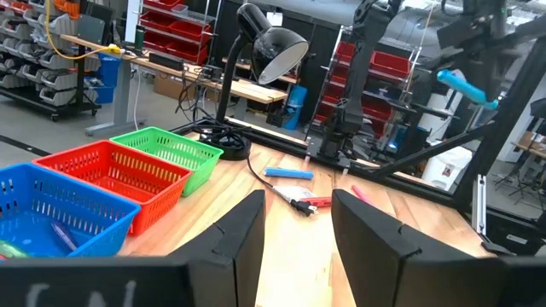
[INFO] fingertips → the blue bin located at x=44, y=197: 35 centimetres.
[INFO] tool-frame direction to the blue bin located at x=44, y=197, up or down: Down.
